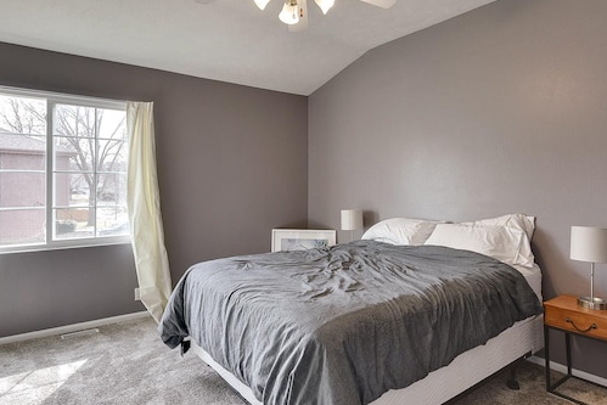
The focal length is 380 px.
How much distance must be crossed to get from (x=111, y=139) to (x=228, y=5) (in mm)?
1754

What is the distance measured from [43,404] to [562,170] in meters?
3.73

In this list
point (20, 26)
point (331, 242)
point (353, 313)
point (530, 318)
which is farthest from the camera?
point (331, 242)

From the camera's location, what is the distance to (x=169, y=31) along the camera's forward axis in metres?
3.34

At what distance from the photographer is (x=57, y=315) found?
3522 millimetres

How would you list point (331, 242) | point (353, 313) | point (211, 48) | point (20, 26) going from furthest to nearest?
point (331, 242) > point (211, 48) > point (20, 26) > point (353, 313)

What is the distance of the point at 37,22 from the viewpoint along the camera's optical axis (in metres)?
3.02

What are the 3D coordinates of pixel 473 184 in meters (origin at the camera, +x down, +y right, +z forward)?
(-0.16, 1.48, 3.20)

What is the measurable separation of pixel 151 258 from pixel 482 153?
128 inches

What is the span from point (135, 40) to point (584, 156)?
146 inches

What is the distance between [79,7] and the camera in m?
2.92

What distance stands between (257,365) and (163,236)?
2.55 metres

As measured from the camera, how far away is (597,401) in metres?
2.24

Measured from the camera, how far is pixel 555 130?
267cm

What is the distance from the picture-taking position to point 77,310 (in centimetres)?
361

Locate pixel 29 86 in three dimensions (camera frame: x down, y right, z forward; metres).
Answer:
(-1.00, -2.36, 3.35)

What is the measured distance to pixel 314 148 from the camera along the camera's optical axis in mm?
5013

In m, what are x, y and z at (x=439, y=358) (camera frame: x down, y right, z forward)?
(0.77, 0.68, 1.84)

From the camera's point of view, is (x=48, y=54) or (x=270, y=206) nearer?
(x=48, y=54)

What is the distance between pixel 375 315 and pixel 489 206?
1926mm

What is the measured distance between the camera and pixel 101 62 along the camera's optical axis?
3663 mm

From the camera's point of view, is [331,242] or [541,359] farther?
[331,242]

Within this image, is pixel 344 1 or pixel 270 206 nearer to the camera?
pixel 344 1
